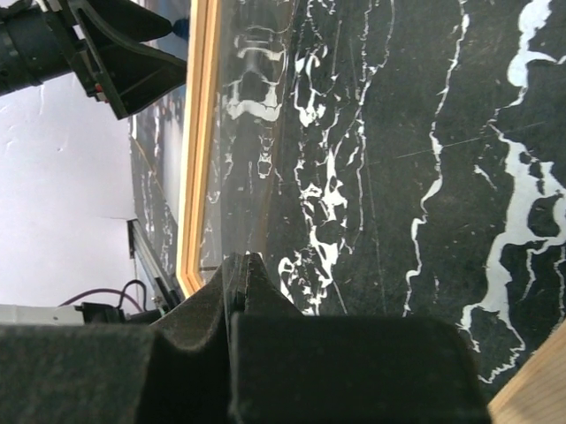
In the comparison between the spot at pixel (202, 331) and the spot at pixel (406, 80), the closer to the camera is the spot at pixel (202, 331).
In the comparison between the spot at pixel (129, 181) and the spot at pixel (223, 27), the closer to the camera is the spot at pixel (223, 27).
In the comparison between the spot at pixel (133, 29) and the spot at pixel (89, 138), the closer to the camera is the spot at pixel (133, 29).
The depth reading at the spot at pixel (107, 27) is 11.0 in.
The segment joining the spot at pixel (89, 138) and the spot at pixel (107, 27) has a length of 19.9 in.
